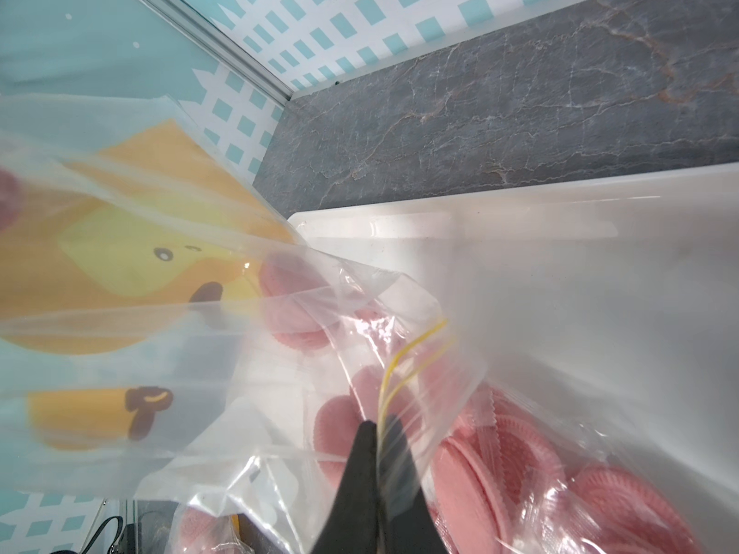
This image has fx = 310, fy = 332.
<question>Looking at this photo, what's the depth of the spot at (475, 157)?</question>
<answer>234 mm from the camera.</answer>
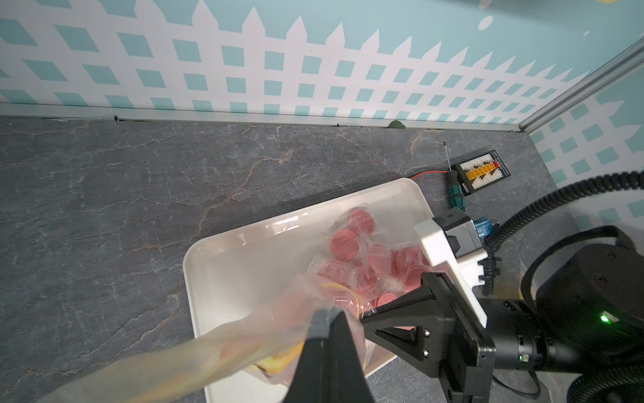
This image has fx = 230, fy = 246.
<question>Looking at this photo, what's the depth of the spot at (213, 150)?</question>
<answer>374 mm from the camera.</answer>
